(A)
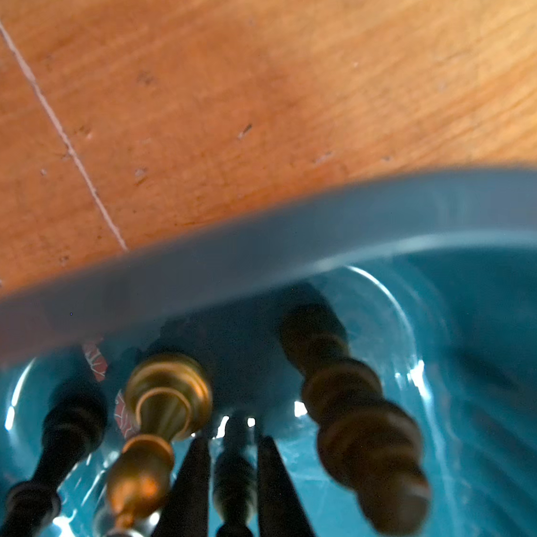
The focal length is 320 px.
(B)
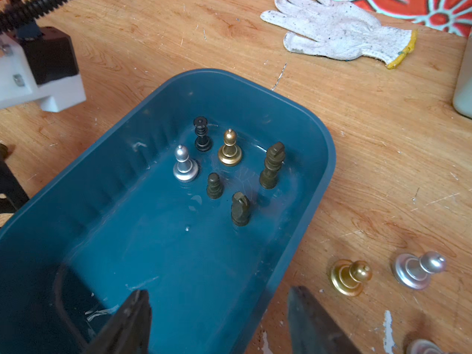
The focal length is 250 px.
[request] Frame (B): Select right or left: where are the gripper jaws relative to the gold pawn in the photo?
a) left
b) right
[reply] a) left
